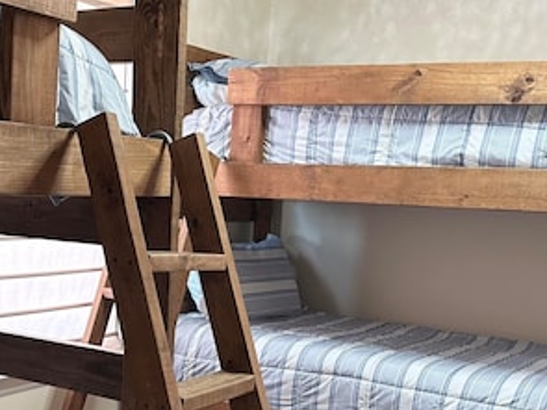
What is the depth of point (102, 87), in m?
1.620
